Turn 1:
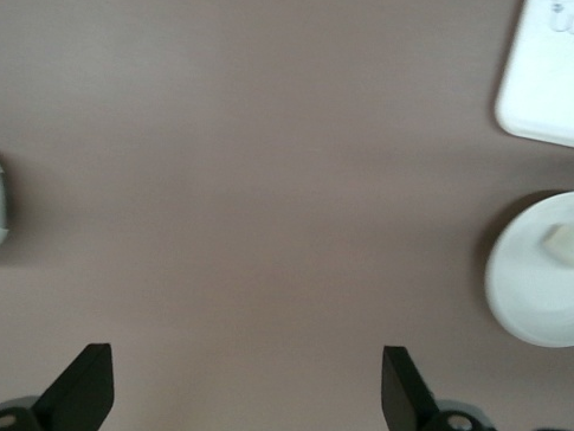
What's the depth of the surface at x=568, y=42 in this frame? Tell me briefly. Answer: About 51.3 centimetres.
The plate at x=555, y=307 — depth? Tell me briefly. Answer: 59.6 centimetres from the camera.
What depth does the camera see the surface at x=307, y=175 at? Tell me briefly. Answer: Depth: 55.4 centimetres.
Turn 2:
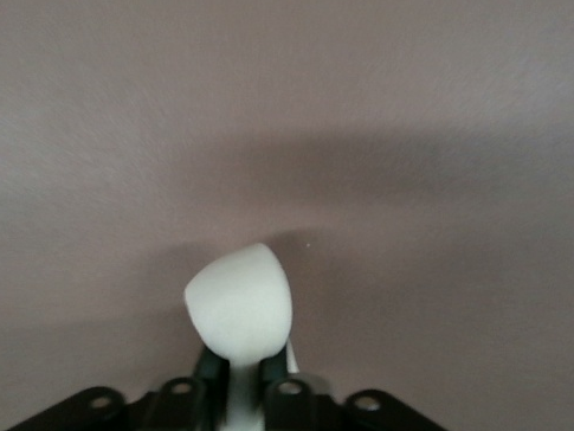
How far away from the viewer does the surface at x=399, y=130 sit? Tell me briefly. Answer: About 20.1 centimetres.
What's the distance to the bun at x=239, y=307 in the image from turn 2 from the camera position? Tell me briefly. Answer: I'd say 14.3 centimetres.
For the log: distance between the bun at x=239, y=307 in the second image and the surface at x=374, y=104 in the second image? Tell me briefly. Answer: It comes to 10.8 centimetres.
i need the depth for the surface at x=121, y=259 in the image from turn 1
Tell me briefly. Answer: 57.6 centimetres or so.
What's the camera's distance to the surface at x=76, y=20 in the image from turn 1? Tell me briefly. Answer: Somewhere near 50.4 centimetres.
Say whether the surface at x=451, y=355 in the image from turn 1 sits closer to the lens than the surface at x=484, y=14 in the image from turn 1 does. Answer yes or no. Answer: No.
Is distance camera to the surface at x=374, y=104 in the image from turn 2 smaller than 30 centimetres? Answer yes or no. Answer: Yes.
